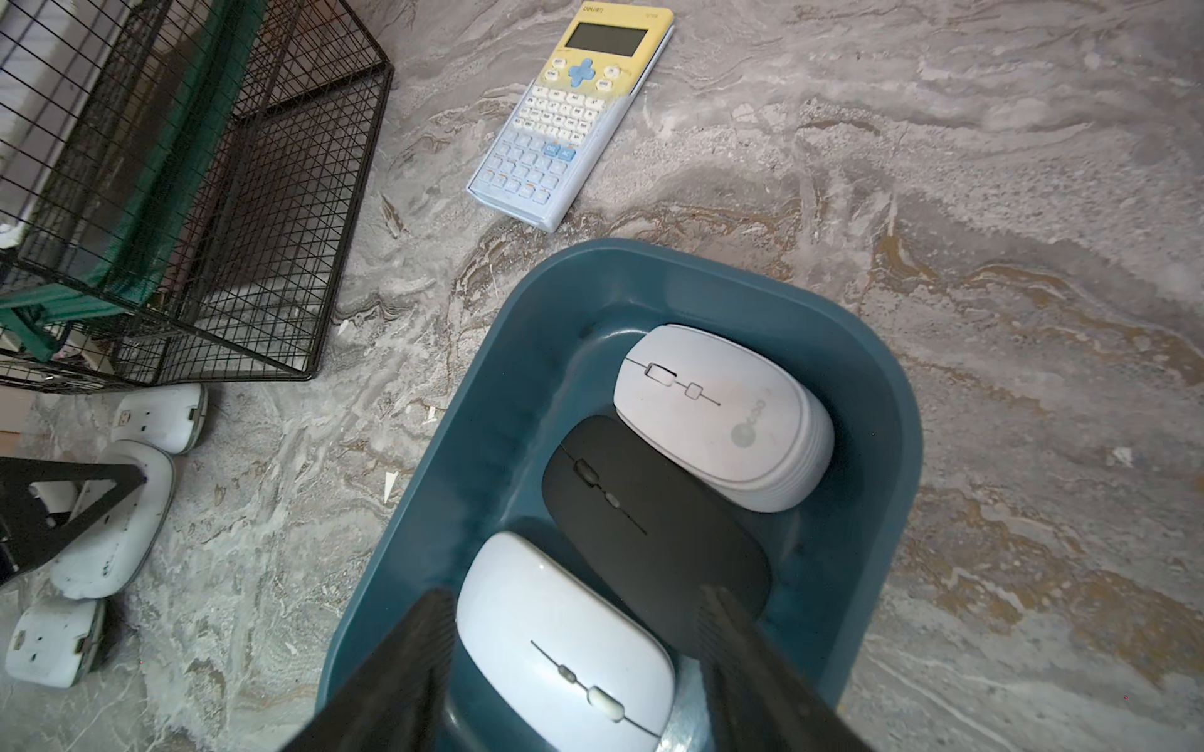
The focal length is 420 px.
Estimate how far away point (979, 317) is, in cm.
18.6
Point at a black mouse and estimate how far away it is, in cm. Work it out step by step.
Pixel: (646, 521)
Edge pixels: (602, 578), (705, 485)
Apparent size = sqrt((705 - 602)^2 + (578 - 485)^2) = 139 px
Physical size: about 6.1 cm
Depth = focal length * physical size / apparent size = 420 * 6.1 / 139 = 18.4 cm
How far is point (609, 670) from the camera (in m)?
0.175
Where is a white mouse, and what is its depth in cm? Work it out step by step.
Pixel: (570, 662)
Edge pixels: (518, 712), (605, 600)
Apparent size = sqrt((605 - 518)^2 + (712 - 600)^2) = 142 px
Physical size: about 5.9 cm
Depth = focal length * physical size / apparent size = 420 * 5.9 / 142 = 17.5 cm
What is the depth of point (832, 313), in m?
0.144
